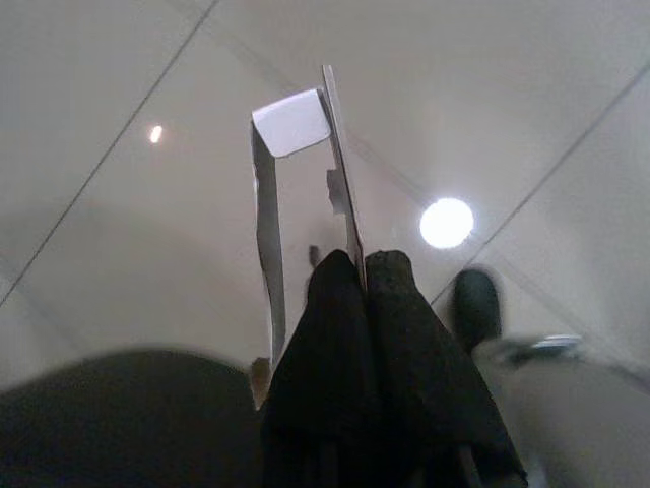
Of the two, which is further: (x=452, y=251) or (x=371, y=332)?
(x=452, y=251)

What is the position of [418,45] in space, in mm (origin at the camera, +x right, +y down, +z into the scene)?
(135, -283, 580)

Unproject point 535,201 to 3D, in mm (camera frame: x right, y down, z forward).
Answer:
(292, -59, 563)

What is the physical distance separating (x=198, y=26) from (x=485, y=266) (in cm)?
57.2

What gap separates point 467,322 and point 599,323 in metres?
0.171

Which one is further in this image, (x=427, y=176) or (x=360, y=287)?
(x=427, y=176)

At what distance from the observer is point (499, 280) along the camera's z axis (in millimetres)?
577

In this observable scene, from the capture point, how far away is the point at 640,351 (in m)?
0.538

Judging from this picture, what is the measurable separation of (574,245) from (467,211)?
149mm

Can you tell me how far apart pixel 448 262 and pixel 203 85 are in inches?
18.17

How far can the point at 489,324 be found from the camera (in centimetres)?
58.0

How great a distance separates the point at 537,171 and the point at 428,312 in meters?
0.567

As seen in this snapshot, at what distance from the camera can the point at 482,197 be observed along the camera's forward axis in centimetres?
57.4

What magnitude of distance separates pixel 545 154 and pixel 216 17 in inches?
20.78

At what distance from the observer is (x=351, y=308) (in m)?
0.074

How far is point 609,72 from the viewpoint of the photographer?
53.7 cm

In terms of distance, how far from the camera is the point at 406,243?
1.955 feet

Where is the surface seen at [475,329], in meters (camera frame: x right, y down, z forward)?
(0.217, 0.122, 0.585)

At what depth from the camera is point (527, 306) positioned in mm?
571

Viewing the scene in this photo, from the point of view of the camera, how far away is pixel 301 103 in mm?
114

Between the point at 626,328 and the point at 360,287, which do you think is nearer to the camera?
the point at 360,287
